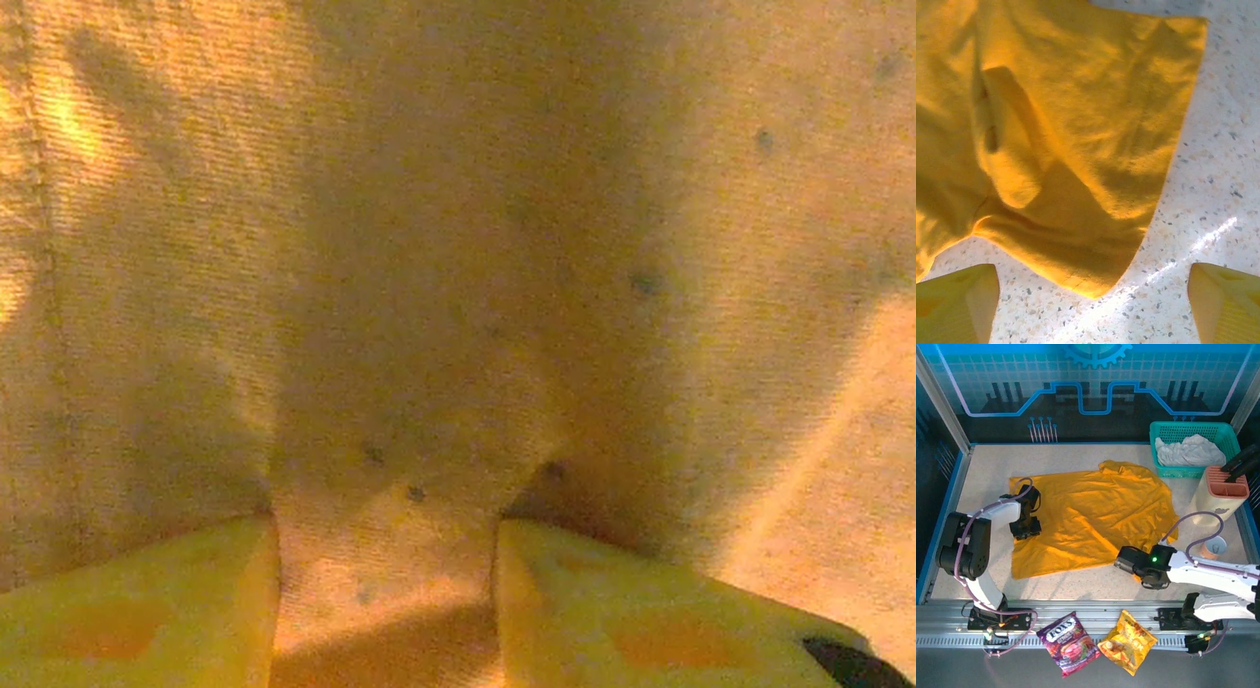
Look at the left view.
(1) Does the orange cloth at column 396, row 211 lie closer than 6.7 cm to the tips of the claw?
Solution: yes
